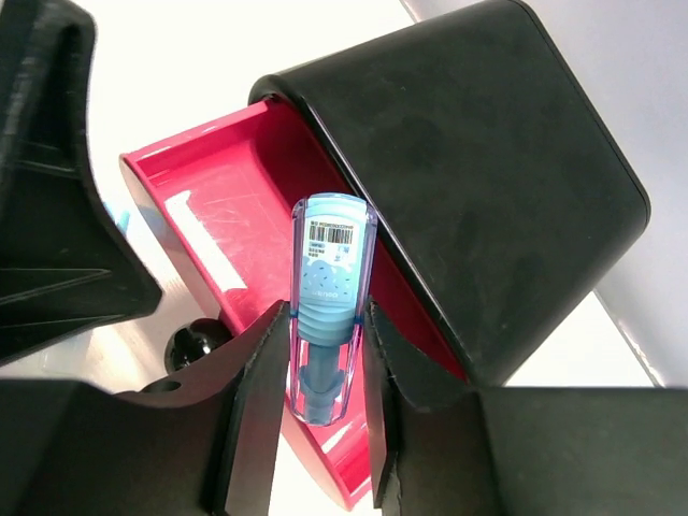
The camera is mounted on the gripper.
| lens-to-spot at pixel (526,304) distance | 205 millimetres |
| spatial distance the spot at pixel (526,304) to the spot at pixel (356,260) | 115 millimetres |
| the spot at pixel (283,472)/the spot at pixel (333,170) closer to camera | The spot at pixel (333,170) |
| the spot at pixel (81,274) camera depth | 136 millimetres |
